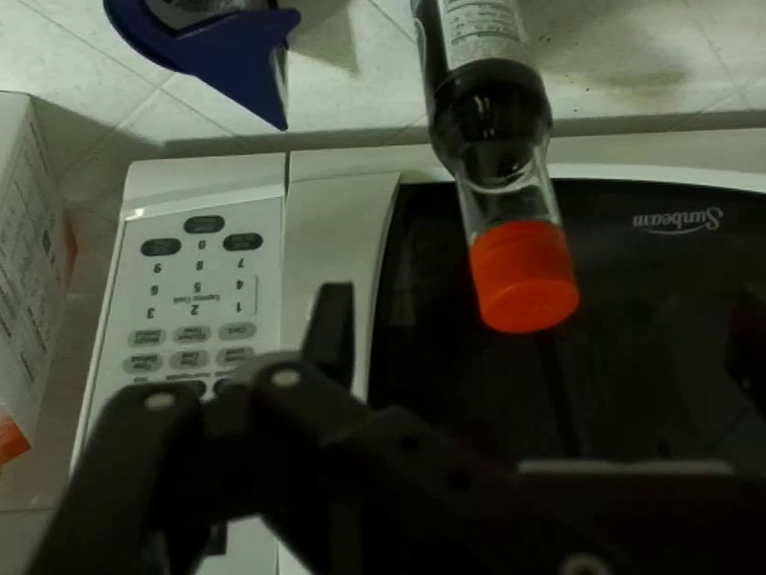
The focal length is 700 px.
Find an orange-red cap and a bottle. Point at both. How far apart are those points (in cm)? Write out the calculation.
Orange-red cap: at (523, 276), depth ≈ 21.3 cm
Bottle: at (490, 109), depth ≈ 25.3 cm
Difference in the image plane ≈ 5.8 cm
Depth difference = 25.3 - 21.3 = 4.0 cm
Distance = sqrt(difference in the image plane^2 + depth difference^2) = sqrt(5.8^2 + 4.0^2) = 7.0 cm
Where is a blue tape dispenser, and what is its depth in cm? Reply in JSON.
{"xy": [196, 13], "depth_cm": 28.4}
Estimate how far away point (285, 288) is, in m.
0.30
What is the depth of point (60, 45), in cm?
33.1
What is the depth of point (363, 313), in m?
0.29
